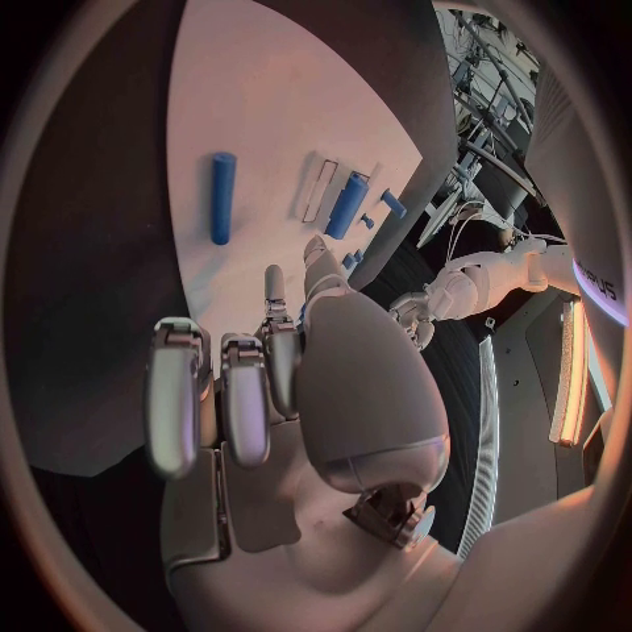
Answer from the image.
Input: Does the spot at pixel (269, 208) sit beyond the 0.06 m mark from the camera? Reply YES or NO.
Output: YES
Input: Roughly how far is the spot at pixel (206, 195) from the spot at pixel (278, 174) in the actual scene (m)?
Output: Around 0.057 m
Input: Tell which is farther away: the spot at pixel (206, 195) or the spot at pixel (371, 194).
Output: The spot at pixel (371, 194)
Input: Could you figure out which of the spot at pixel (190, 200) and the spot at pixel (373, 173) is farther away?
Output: The spot at pixel (373, 173)
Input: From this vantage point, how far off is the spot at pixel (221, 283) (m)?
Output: Around 0.162 m
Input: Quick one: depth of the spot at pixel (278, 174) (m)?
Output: Around 0.121 m
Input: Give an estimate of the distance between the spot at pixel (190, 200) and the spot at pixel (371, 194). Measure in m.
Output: Around 0.231 m
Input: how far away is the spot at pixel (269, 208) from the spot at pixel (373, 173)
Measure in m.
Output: Around 0.152 m
